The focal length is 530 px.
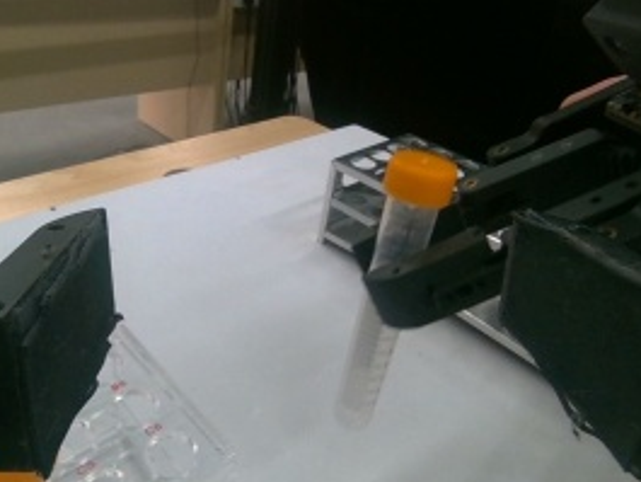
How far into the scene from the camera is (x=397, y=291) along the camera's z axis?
166 mm

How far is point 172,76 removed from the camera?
1.673m

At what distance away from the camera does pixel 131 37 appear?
59.72 inches

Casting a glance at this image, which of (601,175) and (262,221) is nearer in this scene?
(601,175)

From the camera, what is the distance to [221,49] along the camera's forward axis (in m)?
1.720

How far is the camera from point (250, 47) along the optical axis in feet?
5.964

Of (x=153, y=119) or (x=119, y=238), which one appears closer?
(x=119, y=238)

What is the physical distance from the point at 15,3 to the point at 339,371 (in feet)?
4.655

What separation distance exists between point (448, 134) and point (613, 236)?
1172mm

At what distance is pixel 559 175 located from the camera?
191 millimetres

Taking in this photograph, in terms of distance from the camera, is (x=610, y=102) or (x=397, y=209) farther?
(x=610, y=102)

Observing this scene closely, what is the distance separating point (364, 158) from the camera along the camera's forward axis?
401 mm

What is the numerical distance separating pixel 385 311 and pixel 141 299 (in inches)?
8.31

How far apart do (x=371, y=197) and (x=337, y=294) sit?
8.5 cm

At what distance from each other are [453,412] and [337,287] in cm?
11.7

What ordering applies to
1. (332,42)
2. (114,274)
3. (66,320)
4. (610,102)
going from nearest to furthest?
1. (66,320)
2. (610,102)
3. (114,274)
4. (332,42)

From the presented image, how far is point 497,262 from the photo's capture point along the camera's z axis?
165 mm

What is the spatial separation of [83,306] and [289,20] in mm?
1538

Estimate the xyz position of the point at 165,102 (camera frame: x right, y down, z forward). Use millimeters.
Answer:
(-619, -551, 2021)

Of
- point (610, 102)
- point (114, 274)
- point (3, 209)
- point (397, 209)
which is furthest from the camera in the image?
point (3, 209)

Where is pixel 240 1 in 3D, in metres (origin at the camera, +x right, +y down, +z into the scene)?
(-0.269, -0.804, 1.719)

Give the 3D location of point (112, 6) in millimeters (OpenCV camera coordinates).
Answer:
(-599, -678, 1430)

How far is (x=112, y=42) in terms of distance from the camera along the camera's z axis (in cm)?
147.9
